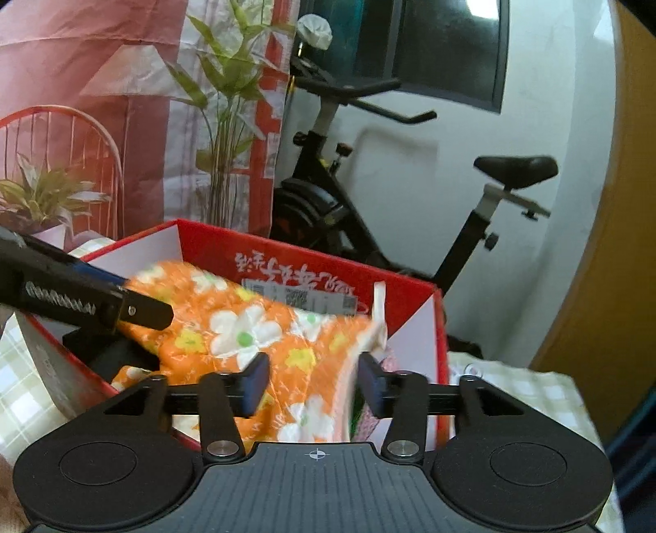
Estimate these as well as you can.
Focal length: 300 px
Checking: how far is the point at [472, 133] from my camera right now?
35.5 inches
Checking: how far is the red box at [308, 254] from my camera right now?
11.9 inches
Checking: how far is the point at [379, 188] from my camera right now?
46.0 inches
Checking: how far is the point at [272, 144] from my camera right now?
34.9 inches
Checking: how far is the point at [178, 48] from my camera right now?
19.5 inches
